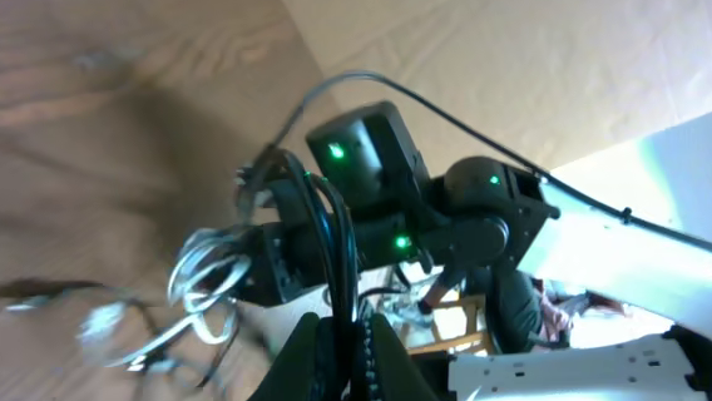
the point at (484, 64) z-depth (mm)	807
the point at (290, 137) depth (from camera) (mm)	649
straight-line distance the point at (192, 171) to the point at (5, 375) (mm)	241
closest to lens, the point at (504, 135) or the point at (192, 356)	point at (192, 356)
